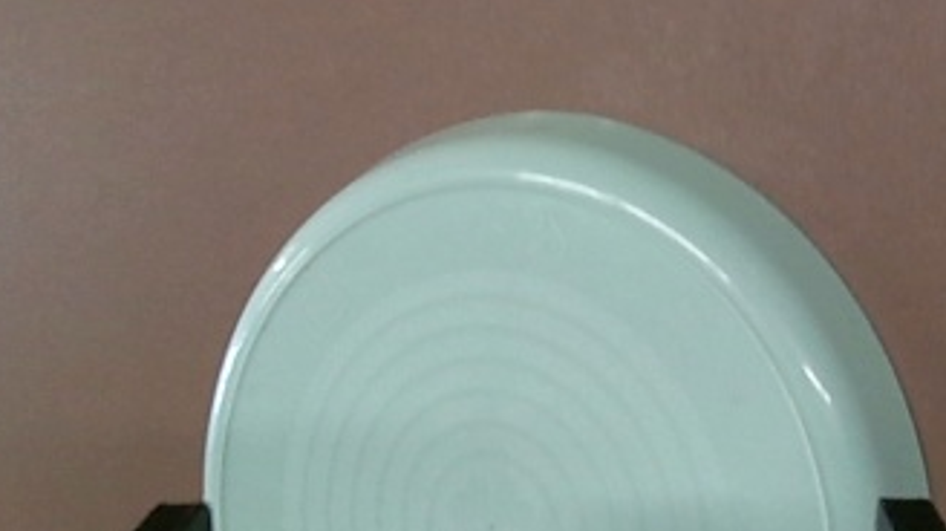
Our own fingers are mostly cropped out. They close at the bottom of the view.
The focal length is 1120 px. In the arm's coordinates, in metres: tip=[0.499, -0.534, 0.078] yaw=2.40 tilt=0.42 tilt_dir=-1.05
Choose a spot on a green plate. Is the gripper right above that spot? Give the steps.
Green plate: pixel (563, 428)
Where the gripper would land: (694, 420)
Offset right in the image ≈ -0.029 m
Offset up in the image ≈ -0.004 m
Image right, in the arm's axes = (cos(yaw), sin(yaw)) = (cos(2.40), sin(2.40)) = (-0.737, 0.675)
Image up, in the arm's axes = (-sin(yaw), cos(yaw)) = (-0.675, -0.737)
Move = offset right × image right + offset up × image up = -0.029 × (-0.737, 0.675) + (-0.004) × (-0.675, -0.737) = (0.024, -0.017) m
Goal = tip + move = (0.499, -0.534) + (0.024, -0.017) = (0.523, -0.551) m
Distance to move = √(0.024² + (-0.017)²) = 0.029 m
Lined up (within 0.02 m)? 0.029 ≥ 0.02, so no
